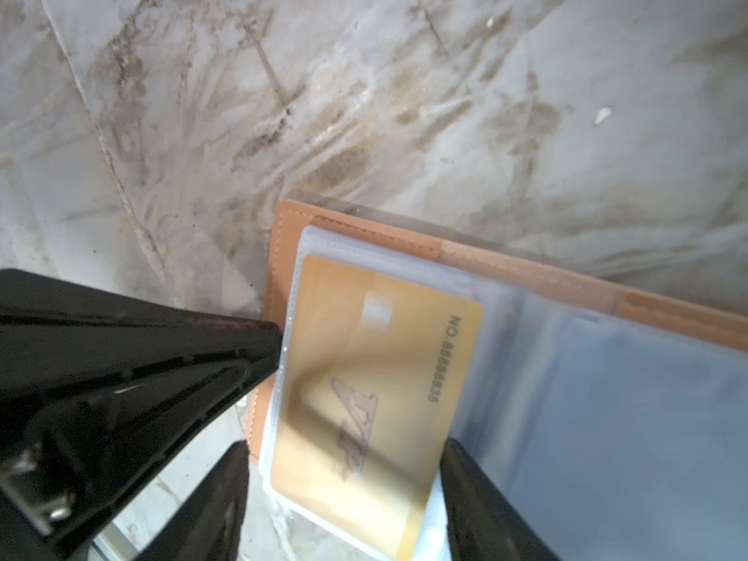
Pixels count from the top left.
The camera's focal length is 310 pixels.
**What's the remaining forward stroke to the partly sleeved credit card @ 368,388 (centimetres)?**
0.8 cm.

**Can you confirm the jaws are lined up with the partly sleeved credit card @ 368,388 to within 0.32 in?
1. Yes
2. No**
2

